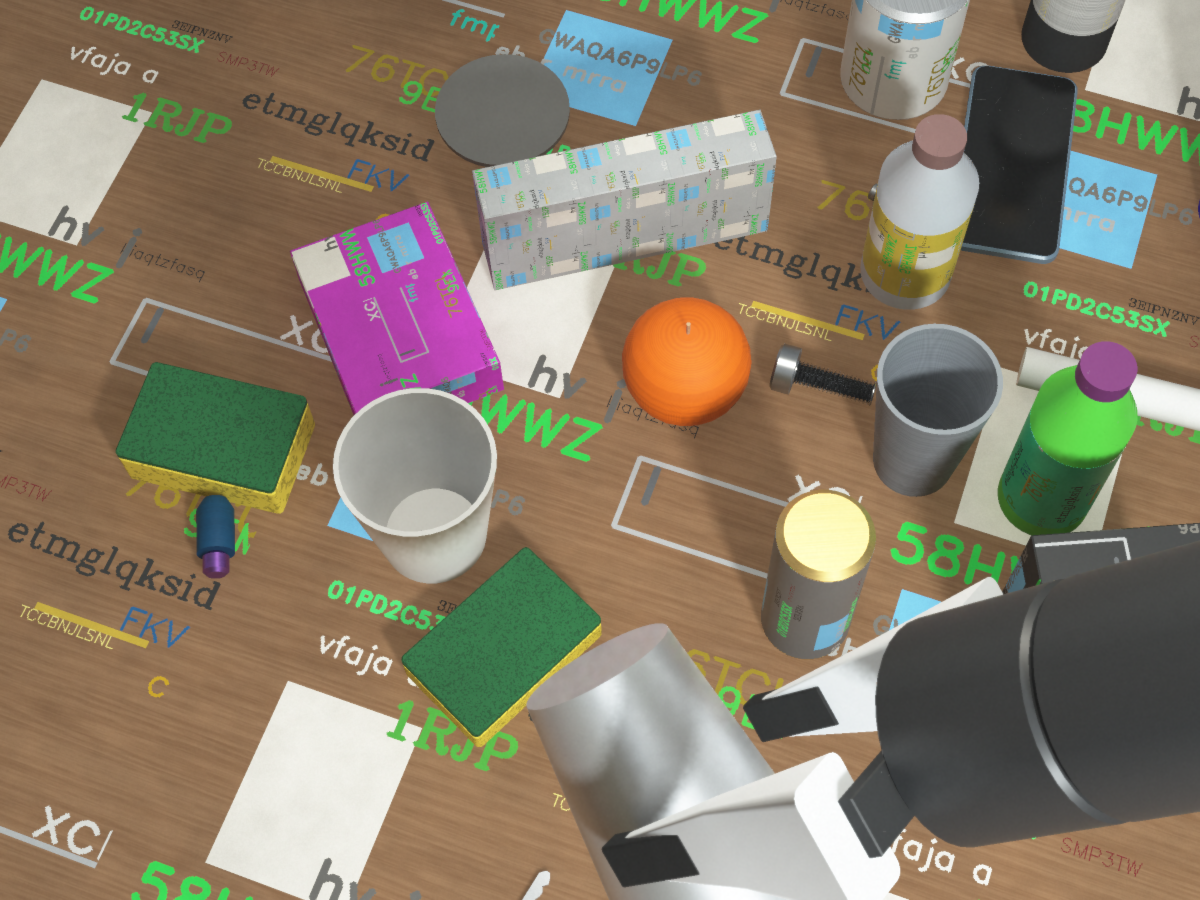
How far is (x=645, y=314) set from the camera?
1094 millimetres

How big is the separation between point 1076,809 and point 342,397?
0.70m

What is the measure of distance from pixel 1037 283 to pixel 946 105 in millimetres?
149

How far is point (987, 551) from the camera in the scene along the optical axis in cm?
108.7

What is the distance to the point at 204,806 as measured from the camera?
3.371 feet

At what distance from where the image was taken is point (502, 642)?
1.04m

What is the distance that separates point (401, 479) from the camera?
3.566 feet

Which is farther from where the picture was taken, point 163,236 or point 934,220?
point 163,236

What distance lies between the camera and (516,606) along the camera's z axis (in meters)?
1.05

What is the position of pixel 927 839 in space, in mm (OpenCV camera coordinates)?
(185, 220, 1012)

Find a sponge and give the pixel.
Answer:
[216, 437]

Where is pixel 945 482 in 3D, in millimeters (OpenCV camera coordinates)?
(211, 20, 1098)

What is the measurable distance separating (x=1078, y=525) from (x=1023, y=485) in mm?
64

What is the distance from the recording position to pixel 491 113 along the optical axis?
1.23 m

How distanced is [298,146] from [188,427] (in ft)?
0.78

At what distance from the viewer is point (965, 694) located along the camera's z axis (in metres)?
0.53

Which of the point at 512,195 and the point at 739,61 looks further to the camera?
the point at 739,61
